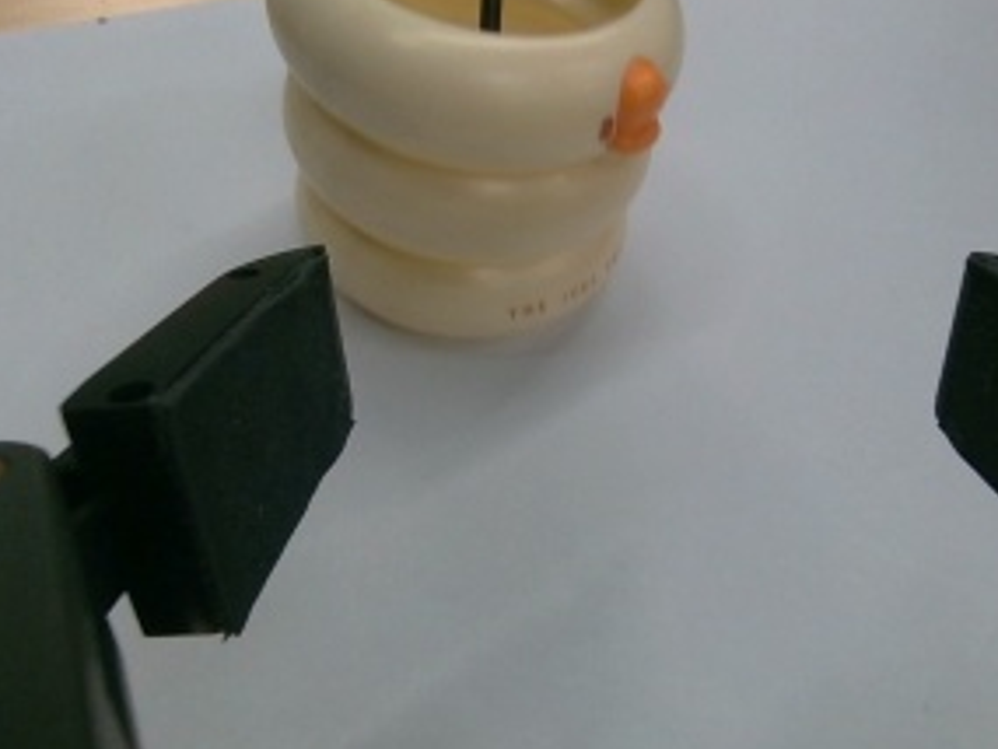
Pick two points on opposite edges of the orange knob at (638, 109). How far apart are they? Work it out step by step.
Real span ≈ 2.0 cm
Endpoints: (624, 150), (655, 65)
Span in the image = √((655 − 624)² + (150 − 65)²) = 90 px
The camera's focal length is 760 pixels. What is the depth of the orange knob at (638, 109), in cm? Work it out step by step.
Distance = focal length × real span ÷ span in the image = 760 × 2.0 ÷ 90 = 16.9 cm
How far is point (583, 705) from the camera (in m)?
0.18
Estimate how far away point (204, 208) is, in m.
0.24
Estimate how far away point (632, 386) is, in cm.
23.6
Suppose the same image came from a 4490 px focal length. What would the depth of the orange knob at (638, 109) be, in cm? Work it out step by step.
Distance = focal length × real span ÷ span in the image = 4490 × 2.0 ÷ 90 = 99.8 cm
